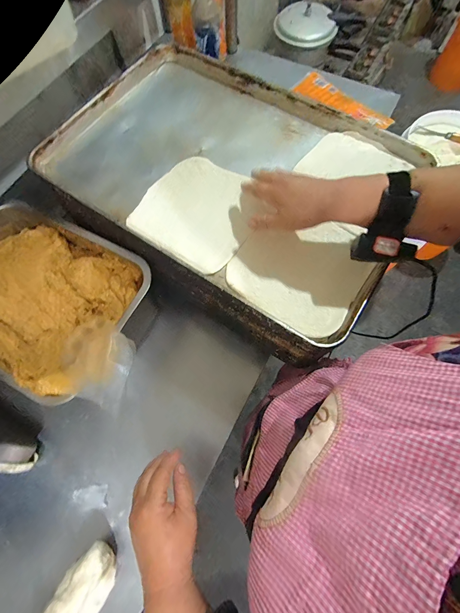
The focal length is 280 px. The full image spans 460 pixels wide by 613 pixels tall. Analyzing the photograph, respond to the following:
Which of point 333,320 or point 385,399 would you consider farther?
point 333,320

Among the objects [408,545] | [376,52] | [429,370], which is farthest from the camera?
[376,52]

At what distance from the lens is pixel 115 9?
769mm

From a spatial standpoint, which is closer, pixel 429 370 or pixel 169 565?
pixel 429 370

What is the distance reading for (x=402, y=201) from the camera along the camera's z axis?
0.312m

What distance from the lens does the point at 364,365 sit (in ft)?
0.894

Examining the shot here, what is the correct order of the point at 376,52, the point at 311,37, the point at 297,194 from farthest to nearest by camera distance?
the point at 376,52, the point at 311,37, the point at 297,194

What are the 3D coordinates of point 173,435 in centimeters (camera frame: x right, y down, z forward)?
(-11.0, 25.2, 54.1)

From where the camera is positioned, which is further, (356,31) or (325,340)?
(356,31)

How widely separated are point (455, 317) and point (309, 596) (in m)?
1.678

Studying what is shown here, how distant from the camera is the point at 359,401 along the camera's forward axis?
0.245m

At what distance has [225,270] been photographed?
42.4 centimetres

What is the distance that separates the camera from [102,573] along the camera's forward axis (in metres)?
0.417

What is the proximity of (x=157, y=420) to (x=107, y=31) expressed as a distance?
3.407 feet

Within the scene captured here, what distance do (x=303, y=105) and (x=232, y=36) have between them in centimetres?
56.5

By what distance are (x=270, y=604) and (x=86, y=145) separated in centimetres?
66.4

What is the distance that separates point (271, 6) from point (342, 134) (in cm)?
159.5

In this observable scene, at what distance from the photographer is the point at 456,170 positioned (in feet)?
0.980

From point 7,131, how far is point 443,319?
1.910m

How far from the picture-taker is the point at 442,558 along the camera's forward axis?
142 millimetres

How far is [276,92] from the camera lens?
52.6cm

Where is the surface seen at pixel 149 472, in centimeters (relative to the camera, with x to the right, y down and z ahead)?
(-9.8, 20.3, 33.9)

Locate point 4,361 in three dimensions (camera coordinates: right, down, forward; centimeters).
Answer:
(-36.8, 8.9, 45.3)
